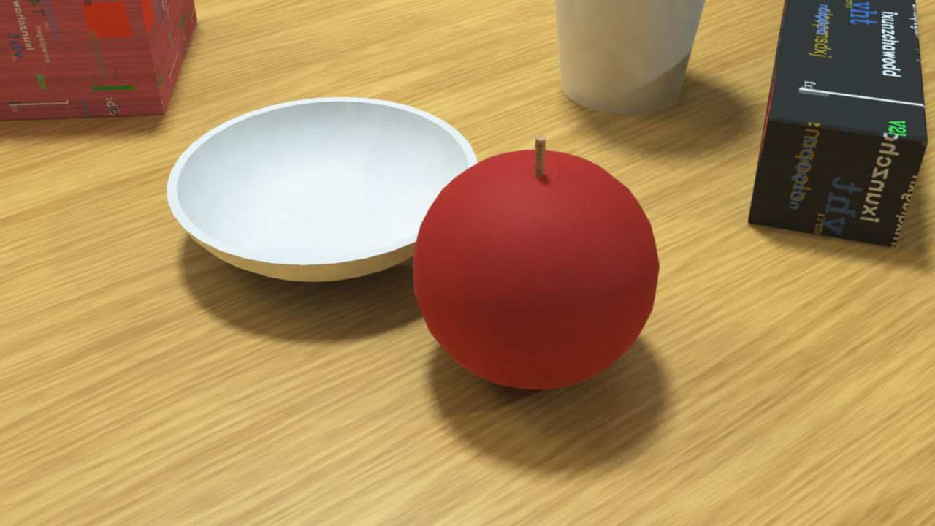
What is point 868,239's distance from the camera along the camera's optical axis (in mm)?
323

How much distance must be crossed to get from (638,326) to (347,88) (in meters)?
0.20

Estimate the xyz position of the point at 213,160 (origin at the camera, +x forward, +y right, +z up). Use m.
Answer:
(0.336, -0.085, 0.034)

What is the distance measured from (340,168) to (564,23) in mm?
104

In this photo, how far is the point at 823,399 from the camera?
0.27m

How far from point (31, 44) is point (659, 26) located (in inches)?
9.09

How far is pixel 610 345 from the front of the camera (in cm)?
24.7

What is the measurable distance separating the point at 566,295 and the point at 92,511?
0.12 meters

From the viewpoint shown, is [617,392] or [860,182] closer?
[617,392]

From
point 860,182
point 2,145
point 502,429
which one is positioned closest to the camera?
point 502,429

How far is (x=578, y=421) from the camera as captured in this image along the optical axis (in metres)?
0.26

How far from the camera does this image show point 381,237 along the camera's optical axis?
12.68 inches

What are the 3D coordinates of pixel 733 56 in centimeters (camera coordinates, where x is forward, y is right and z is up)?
(43.2, 11.4, 8.8)

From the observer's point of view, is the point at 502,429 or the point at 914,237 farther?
the point at 914,237

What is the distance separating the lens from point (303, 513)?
0.789 ft

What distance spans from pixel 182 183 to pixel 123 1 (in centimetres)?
9.0

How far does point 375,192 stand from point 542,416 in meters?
0.11

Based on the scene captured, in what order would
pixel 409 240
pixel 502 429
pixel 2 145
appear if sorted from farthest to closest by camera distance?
pixel 2 145
pixel 409 240
pixel 502 429

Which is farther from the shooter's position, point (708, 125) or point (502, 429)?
point (708, 125)

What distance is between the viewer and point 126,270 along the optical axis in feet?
1.03

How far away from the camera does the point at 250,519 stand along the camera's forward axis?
239 mm

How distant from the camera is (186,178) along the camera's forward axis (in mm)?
322

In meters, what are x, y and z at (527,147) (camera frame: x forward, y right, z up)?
(0.373, 0.022, 0.043)
